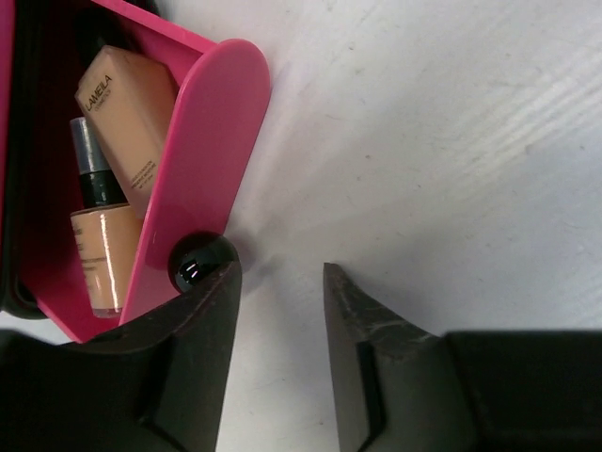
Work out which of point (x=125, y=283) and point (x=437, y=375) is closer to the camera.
Point (x=437, y=375).
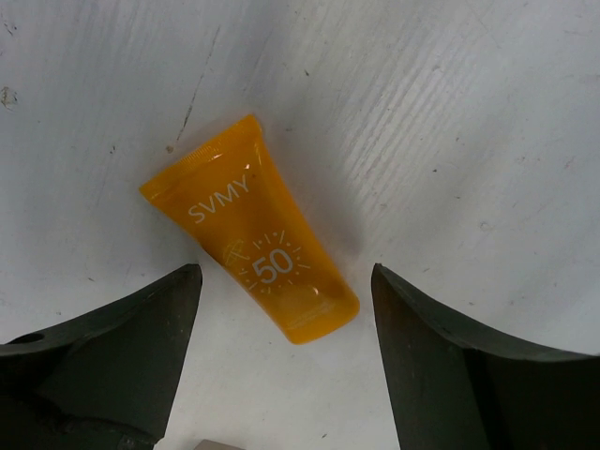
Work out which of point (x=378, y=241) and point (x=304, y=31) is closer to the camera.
Point (x=304, y=31).
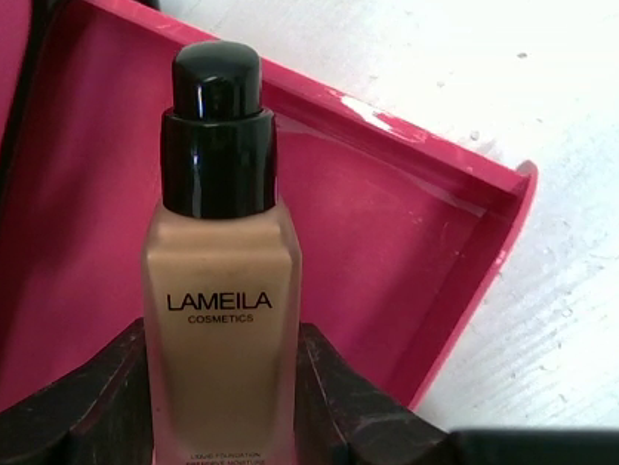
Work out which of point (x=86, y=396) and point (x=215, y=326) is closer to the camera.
Point (x=86, y=396).
